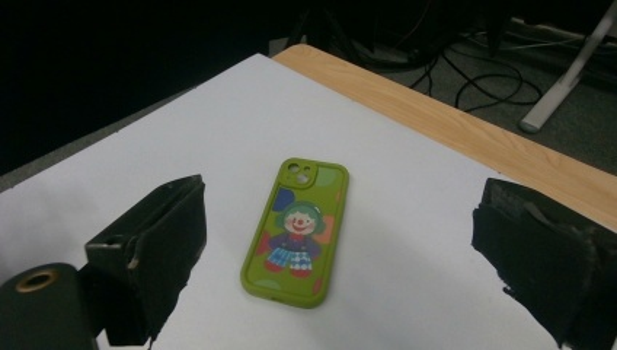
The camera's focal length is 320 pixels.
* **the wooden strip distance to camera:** 35 centimetres
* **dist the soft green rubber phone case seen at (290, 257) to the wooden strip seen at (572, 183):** 32 centimetres
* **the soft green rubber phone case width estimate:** 7 centimetres
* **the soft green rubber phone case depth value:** 28 centimetres
